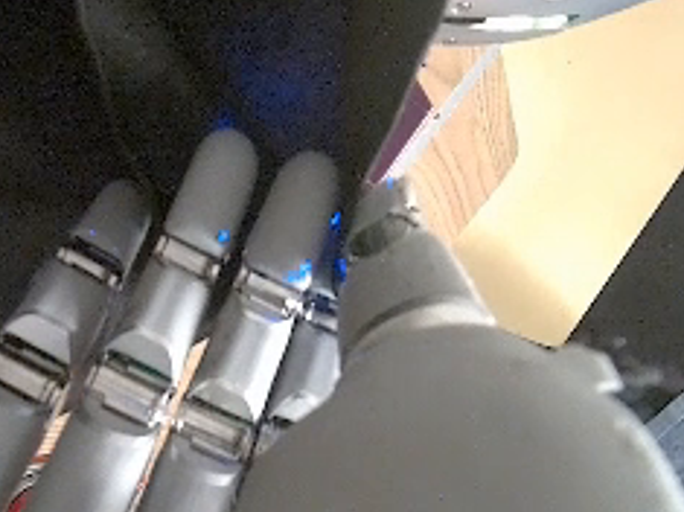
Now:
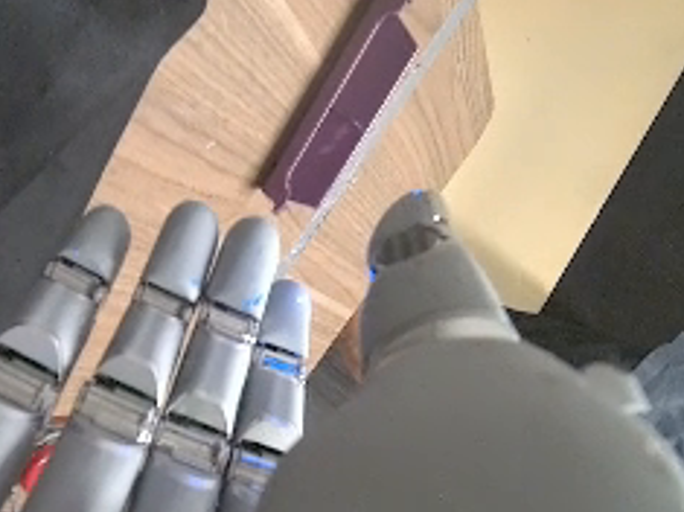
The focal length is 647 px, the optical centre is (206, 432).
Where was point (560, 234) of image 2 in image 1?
[587, 268]
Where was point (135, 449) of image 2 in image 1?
moved
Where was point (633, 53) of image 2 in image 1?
[677, 85]
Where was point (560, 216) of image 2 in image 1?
[593, 247]
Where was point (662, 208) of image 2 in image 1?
out of view
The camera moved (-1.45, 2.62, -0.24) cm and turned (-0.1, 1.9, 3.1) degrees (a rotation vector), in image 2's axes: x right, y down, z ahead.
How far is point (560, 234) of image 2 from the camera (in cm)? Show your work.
Match in image 1: (587, 268)
Lens distortion: small, but non-square pixels can throw off triangulation
Estimated depth ≈ 159.6 cm
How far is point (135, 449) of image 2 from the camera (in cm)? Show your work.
Match in image 1: it moved, so can't triangulate
Estimated depth ≈ 10.7 cm
